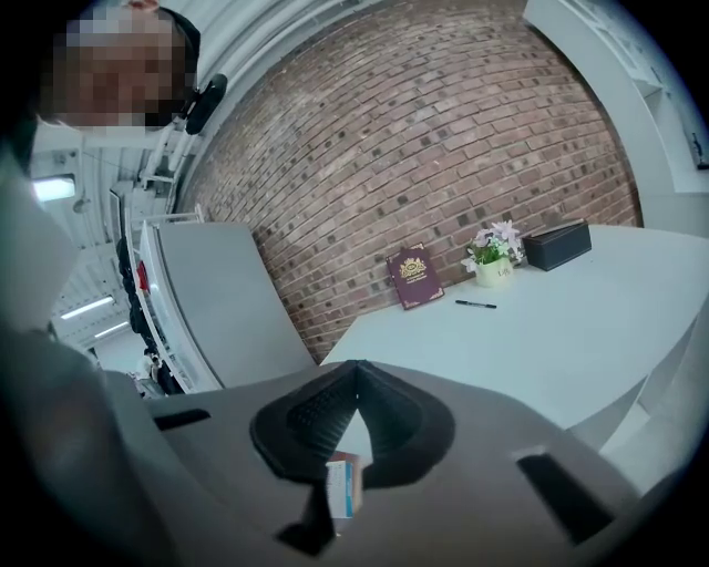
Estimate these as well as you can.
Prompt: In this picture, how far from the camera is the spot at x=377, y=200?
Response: 0.650 metres

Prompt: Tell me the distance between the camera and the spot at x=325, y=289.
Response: 0.845 metres

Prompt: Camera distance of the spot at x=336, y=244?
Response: 0.761 metres

